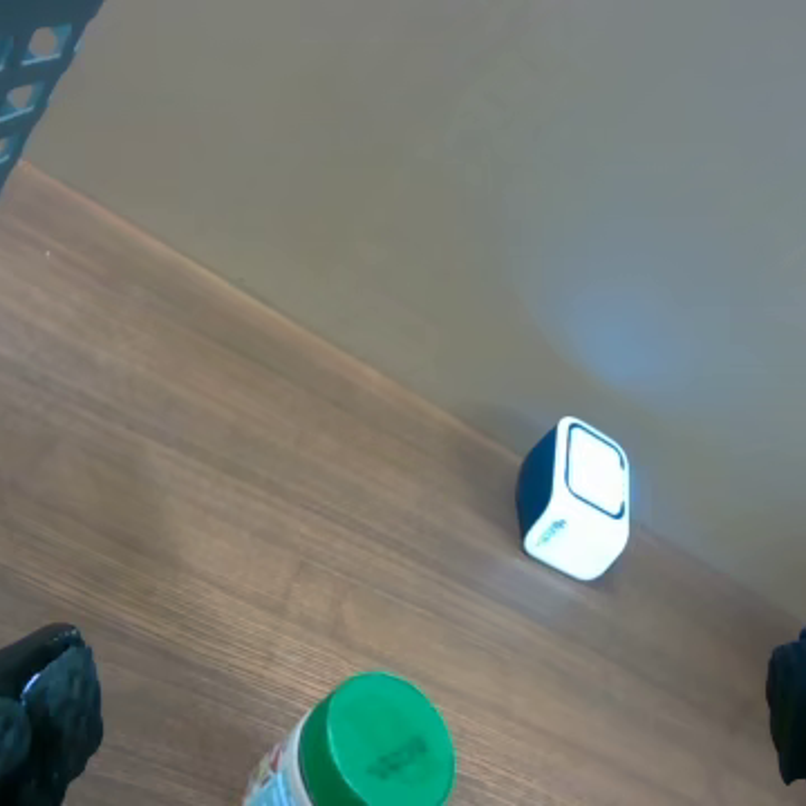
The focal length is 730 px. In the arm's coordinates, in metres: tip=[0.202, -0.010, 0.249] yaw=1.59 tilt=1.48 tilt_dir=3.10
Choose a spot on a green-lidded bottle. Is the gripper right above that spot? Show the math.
Green-lidded bottle: at (366, 753)
Spot straight below the gripper: below the image
Offset right in the image ≈ 0.051 m
Offset up in the image ≈ 0.061 m
Image right, in the arm's axes = (cos(yaw), sin(yaw)) = (cos(1.59), sin(1.59)) = (-0.019, 1.000)
Image up, in the arm's axes = (-sin(yaw), cos(yaw)) = (-1.000, -0.019)
Move = offset right × image right + offset up × image up = 0.051 × (-0.019, 1.000) + 0.061 × (-1.000, -0.019) = (-0.062, 0.050) m
Goal = tip + move = (0.202, -0.010) + (-0.062, 0.050) = (0.140, 0.040) m
Distance to move = √((-0.062)² + 0.050²) = 0.080 m
Lined up (within 0.02 m)? 0.080 ≥ 0.02, so no
